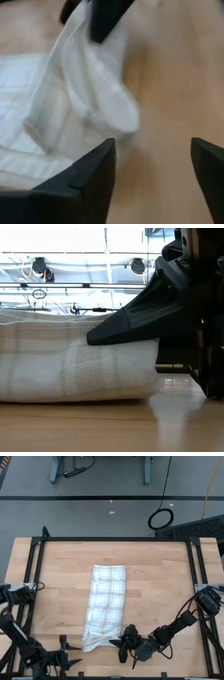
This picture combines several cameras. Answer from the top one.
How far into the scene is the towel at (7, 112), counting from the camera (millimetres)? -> Looking through the camera, the towel at (7, 112) is about 244 mm away.
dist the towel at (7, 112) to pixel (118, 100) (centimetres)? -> The towel at (7, 112) and pixel (118, 100) are 14.6 cm apart.
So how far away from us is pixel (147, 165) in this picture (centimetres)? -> The range from the camera to pixel (147, 165) is 15.4 cm.
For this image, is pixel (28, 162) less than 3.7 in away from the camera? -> No
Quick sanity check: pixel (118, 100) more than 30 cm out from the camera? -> No
